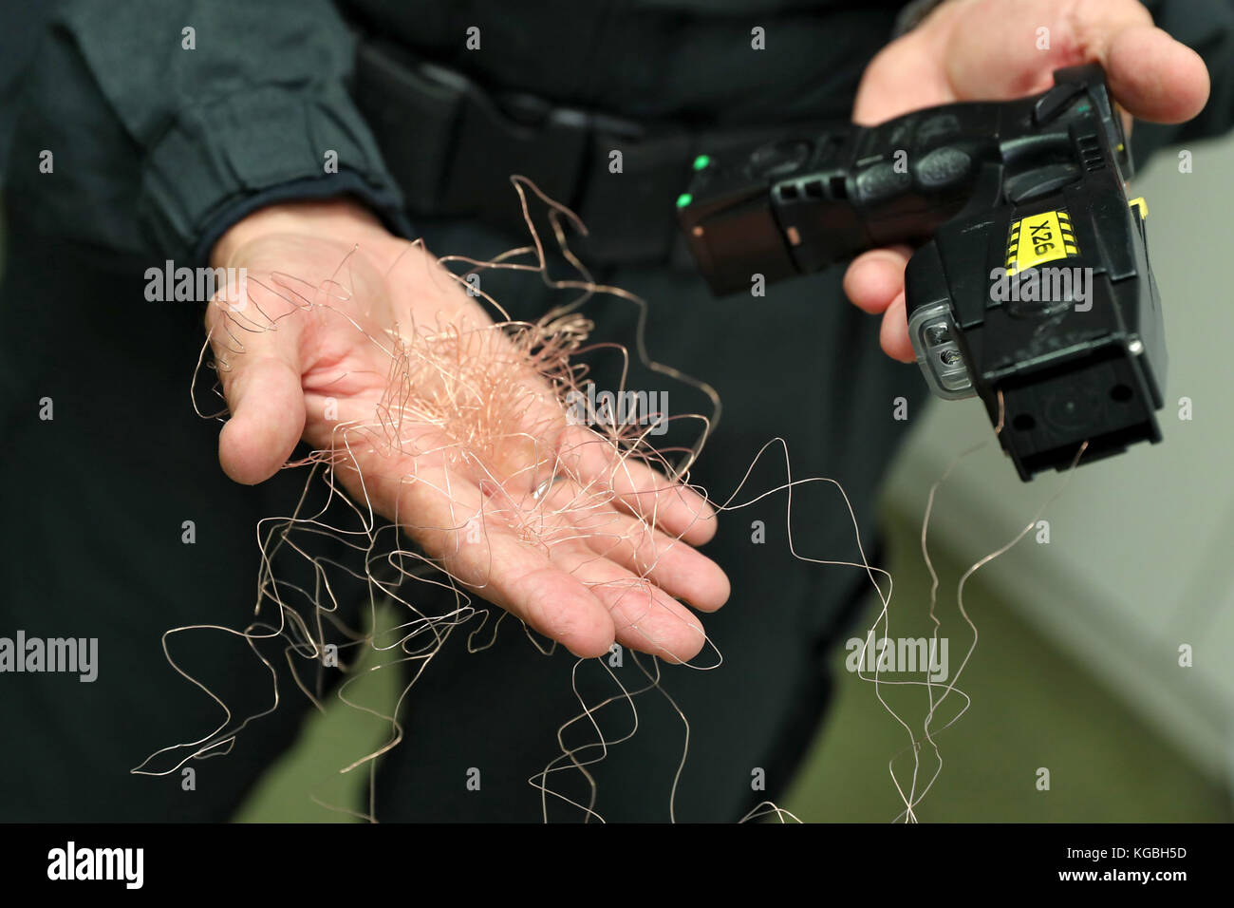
[request] How far is the black taser device at pixel 978,254 to the sleeve cuff at pixel 259,165? Use inches.
[reply] 9.8
[request] What's the spatial distance between point 802,97 and point 25,170? Use inches.
[reply] 12.3
[request] For the log: distance between point 443,346 and point 252,609? Use inches.
[reply] 6.2
[request] At what distance from the camera does the black taser device at pixel 978,254 appear? Use inches.
[reply] 16.1
